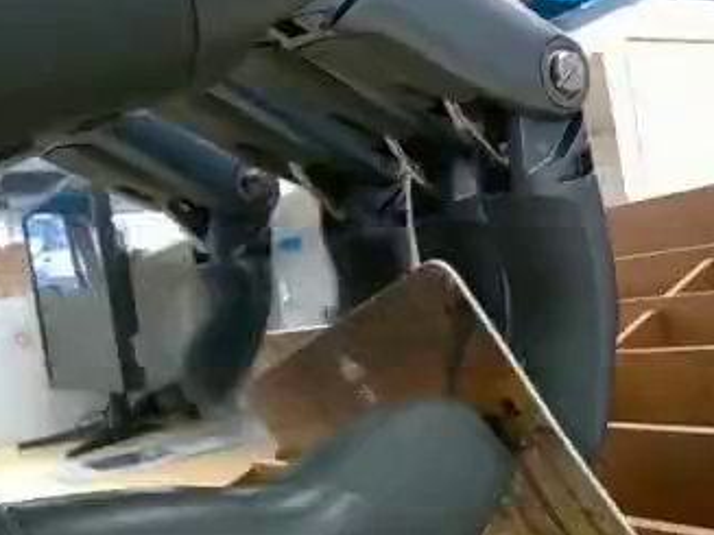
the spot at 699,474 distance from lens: 16.1 cm
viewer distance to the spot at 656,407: 20.0 cm
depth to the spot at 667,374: 19.8 cm
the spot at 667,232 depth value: 27.8 cm
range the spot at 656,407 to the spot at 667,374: 0.8 cm
